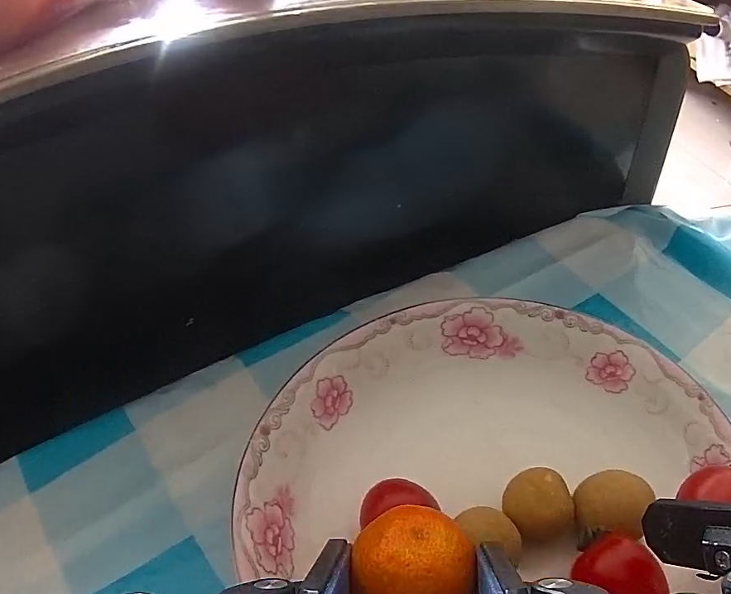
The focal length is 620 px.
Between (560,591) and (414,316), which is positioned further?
(414,316)

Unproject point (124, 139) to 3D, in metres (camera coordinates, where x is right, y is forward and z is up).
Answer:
(-0.079, 0.189, 0.054)

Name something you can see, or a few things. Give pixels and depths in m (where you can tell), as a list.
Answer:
- red tomato (720, 486)
- orange mandarin (414, 572): 0.119 m
- white plate (464, 385): 0.228 m

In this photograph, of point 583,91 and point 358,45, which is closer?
point 358,45

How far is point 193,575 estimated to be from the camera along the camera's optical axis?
18.6 centimetres

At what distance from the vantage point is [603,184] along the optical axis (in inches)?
12.21

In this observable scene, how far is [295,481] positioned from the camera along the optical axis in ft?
0.634

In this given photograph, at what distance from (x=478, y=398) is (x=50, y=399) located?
0.167 metres

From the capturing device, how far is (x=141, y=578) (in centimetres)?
18.5

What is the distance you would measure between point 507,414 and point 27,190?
0.187m

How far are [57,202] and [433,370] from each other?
0.148 m

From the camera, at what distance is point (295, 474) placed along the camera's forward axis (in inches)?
7.66

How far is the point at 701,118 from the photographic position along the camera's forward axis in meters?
1.074

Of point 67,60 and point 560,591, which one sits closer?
point 560,591

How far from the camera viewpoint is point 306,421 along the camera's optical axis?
0.672ft

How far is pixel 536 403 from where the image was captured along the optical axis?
0.733 ft

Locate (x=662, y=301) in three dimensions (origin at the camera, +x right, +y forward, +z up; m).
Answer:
(0.140, 0.272, 0.002)

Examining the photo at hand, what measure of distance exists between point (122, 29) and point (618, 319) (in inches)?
9.25
